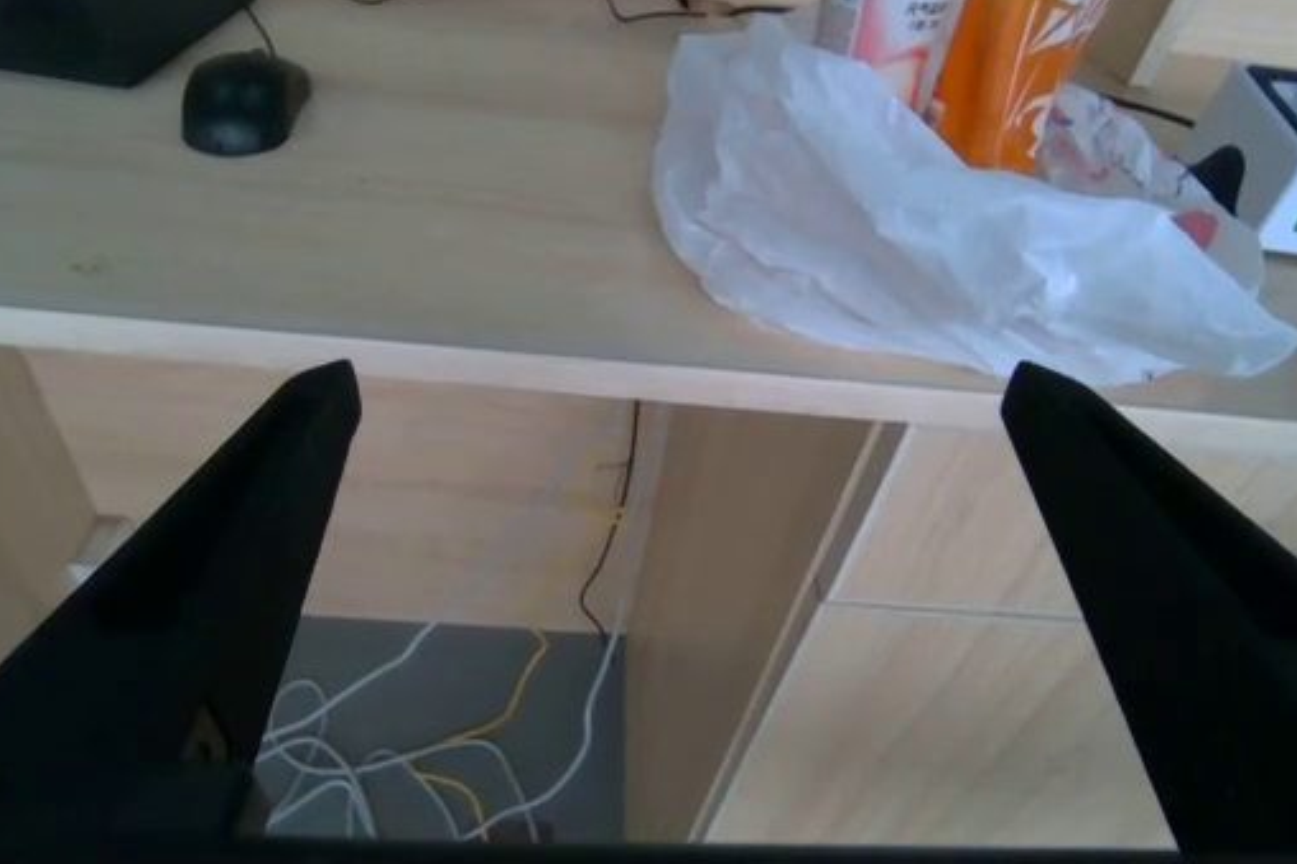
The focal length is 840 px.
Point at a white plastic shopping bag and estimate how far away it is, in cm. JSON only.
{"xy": [885, 251], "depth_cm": 31.3}
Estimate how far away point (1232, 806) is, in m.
0.084
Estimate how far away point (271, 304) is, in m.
0.324
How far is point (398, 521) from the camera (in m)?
1.081
